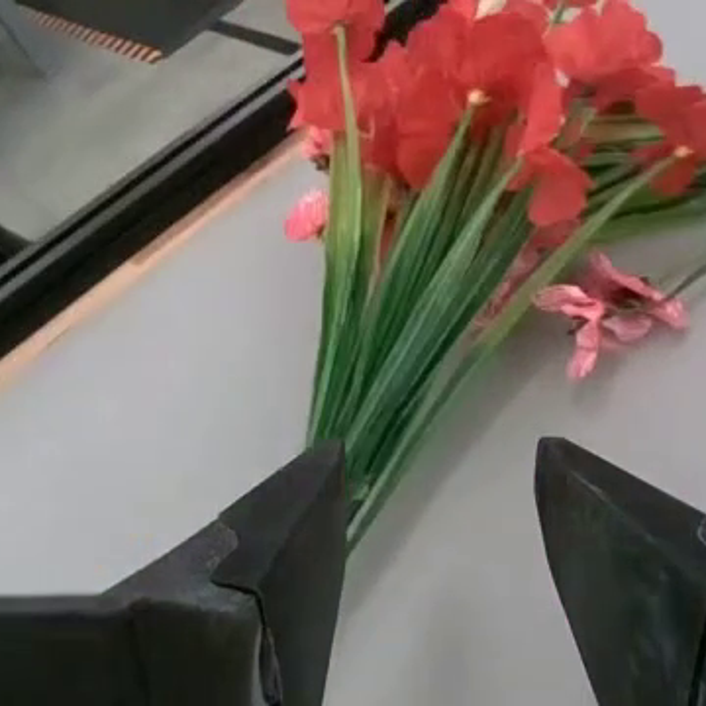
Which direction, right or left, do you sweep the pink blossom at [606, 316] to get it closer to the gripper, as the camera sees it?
left
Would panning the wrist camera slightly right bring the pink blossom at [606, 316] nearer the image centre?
yes
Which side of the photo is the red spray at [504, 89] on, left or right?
right
